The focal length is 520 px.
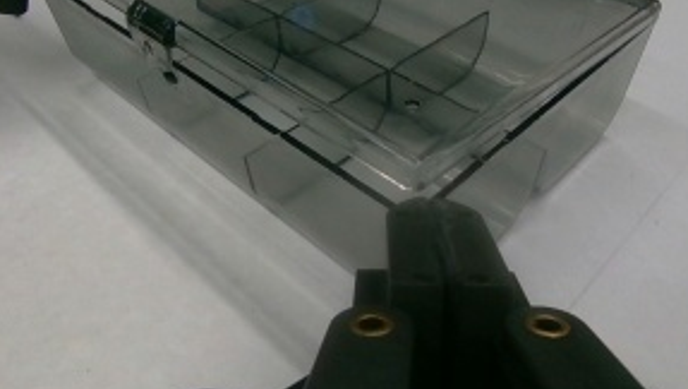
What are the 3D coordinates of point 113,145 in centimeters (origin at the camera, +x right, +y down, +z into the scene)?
(-8.4, -1.8, 20.0)

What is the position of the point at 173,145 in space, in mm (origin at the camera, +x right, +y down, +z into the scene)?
(-62, -18, 198)

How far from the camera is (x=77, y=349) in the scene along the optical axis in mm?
138

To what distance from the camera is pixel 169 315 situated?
0.473 ft

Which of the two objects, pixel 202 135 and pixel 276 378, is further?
pixel 202 135

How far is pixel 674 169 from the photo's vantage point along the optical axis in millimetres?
175

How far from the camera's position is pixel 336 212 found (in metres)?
0.118

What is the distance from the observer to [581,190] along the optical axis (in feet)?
0.556

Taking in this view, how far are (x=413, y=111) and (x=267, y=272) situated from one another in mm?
73

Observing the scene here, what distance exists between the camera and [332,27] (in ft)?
0.774

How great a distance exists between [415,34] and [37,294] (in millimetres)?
180

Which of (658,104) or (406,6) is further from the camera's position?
(406,6)

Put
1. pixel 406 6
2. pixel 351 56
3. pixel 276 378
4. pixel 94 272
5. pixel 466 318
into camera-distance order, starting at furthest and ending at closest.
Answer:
pixel 406 6 > pixel 351 56 > pixel 94 272 > pixel 276 378 > pixel 466 318

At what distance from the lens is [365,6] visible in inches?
9.52

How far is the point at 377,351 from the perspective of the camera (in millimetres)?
63

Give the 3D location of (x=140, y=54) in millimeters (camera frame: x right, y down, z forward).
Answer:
(-61, -42, 166)

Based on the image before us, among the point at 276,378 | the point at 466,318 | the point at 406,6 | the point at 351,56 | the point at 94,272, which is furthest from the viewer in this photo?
the point at 406,6

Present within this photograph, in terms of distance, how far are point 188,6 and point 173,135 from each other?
8.2 centimetres

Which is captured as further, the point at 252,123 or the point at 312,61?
the point at 312,61

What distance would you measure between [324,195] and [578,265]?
0.267 feet

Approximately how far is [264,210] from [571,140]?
0.327ft

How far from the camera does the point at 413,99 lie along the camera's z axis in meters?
0.176

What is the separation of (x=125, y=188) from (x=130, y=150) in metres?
0.021
